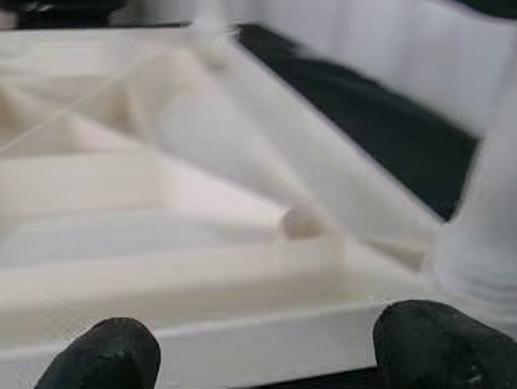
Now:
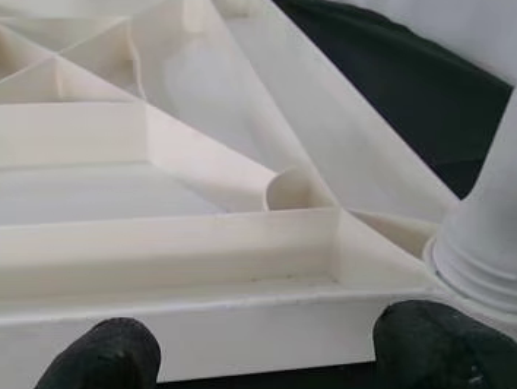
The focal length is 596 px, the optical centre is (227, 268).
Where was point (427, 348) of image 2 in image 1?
on the gripper
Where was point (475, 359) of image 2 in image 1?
on the gripper
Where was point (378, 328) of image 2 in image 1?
on the gripper
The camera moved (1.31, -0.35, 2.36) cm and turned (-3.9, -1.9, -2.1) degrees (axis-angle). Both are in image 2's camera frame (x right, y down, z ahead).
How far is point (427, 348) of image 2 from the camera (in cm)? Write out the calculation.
In image 1: it moves with the camera, so can't triangulate
Depth by eye ≈ 8.1 cm
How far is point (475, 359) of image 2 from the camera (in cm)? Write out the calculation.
In image 1: it moves with the camera, so can't triangulate
Depth by eye ≈ 7.3 cm
